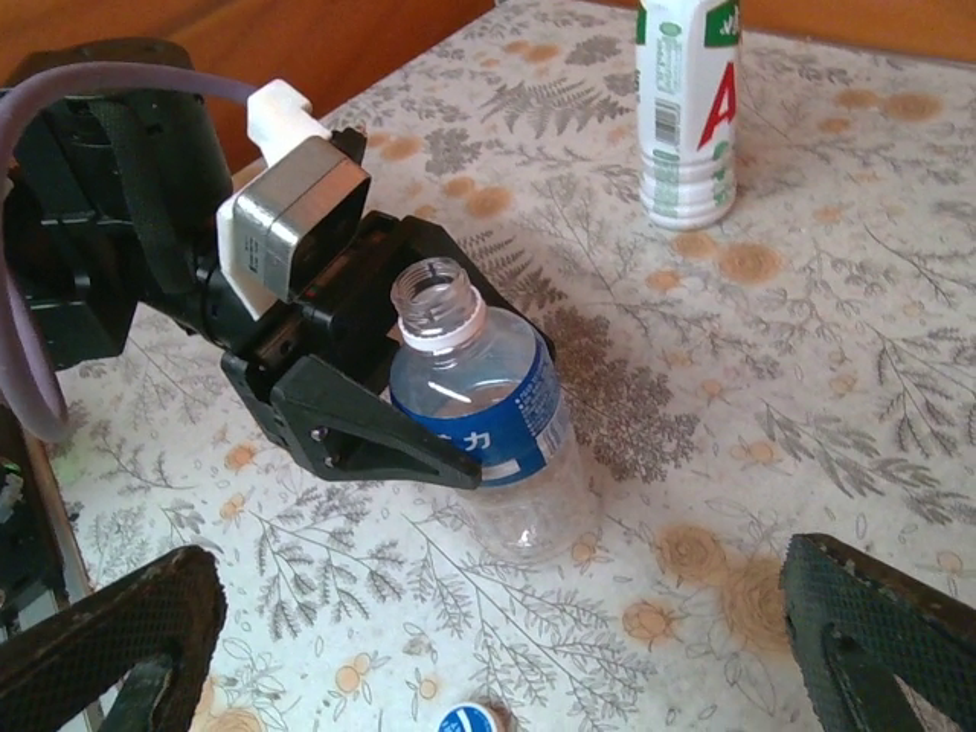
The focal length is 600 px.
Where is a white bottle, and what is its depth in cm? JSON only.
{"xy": [687, 37], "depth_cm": 31.6}
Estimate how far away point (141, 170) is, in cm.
22.1
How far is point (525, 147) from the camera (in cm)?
53.6
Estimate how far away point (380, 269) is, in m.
0.246
